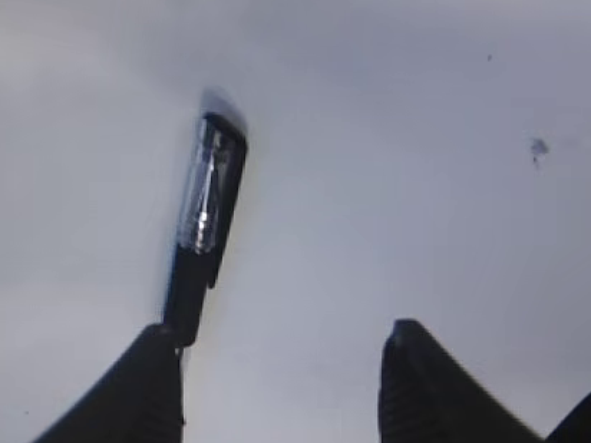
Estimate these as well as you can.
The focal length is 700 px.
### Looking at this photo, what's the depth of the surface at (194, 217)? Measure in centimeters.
18.7 cm.

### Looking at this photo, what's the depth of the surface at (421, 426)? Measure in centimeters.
9.3 cm.

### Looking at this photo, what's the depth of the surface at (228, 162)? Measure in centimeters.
18.1 cm.

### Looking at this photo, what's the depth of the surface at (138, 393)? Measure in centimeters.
9.2 cm.

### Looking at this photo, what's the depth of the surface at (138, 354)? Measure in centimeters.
10.2 cm.

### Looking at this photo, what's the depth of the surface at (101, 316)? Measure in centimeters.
20.3 cm.

